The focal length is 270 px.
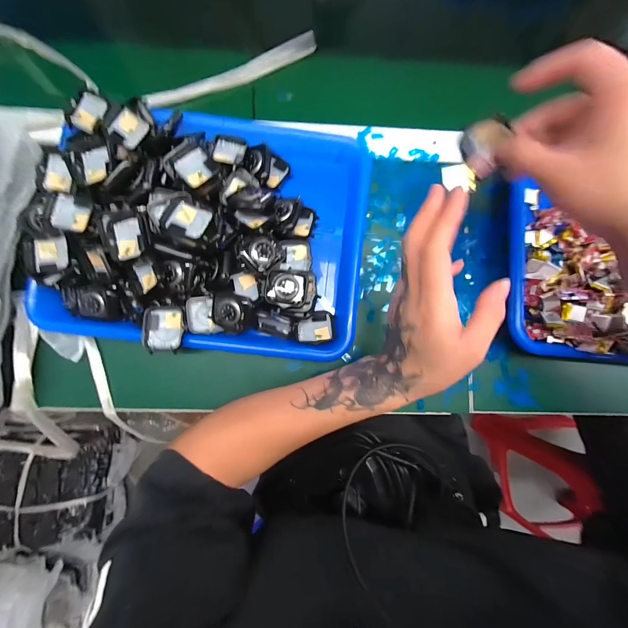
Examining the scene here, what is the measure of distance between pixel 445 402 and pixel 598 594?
0.162 m

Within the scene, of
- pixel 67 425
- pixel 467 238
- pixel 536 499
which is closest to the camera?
pixel 467 238

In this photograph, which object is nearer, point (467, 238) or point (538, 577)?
point (538, 577)

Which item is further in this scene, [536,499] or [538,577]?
[536,499]

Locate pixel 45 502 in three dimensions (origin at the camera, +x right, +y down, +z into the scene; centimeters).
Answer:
(-72.9, 51.1, 73.2)

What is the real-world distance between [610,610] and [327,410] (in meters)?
0.238

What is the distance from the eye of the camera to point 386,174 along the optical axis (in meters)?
0.329

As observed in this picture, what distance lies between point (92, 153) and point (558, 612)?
560 millimetres

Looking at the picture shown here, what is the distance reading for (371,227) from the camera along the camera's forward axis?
0.322 metres

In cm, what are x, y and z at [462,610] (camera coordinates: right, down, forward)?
(13.0, 25.8, 23.5)

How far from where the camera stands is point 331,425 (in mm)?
232

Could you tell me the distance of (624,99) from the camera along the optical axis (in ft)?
0.558

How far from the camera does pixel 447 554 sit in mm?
260

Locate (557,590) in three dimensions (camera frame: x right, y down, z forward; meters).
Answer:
(0.191, 0.217, 0.212)

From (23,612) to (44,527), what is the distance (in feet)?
0.543

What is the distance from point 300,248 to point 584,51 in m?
0.256

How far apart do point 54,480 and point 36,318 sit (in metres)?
0.785

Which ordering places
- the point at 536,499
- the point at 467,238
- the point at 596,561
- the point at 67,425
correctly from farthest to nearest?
the point at 536,499 → the point at 67,425 → the point at 467,238 → the point at 596,561

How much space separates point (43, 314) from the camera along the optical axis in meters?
0.273

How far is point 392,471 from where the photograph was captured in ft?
1.092

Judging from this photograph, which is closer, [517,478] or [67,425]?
[67,425]

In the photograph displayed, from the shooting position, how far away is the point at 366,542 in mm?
280

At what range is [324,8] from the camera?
0.737 metres
